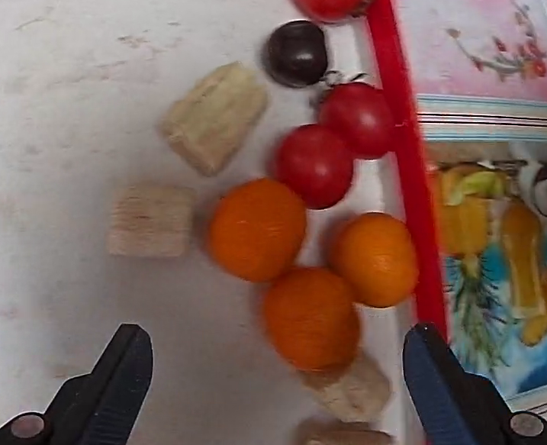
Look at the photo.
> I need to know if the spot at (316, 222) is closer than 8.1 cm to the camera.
no
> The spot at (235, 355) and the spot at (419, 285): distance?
7.6 cm
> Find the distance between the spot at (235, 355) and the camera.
16.8 cm
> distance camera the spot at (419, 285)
17.7 cm
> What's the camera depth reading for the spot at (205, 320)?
16.8 cm
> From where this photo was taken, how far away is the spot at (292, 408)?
16.9 cm
